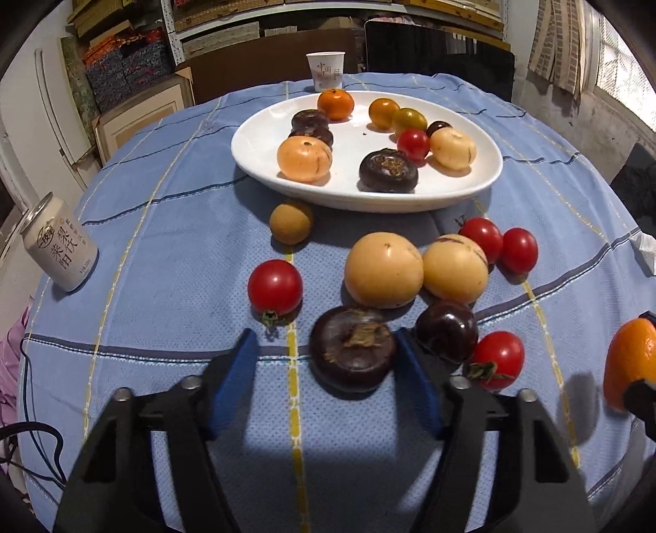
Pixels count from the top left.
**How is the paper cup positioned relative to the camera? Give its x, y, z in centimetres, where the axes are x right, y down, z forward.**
(0.2, -36.2, 35.3)

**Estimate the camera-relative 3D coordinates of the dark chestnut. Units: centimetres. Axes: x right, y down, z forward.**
(1.2, 3.3, 10.2)

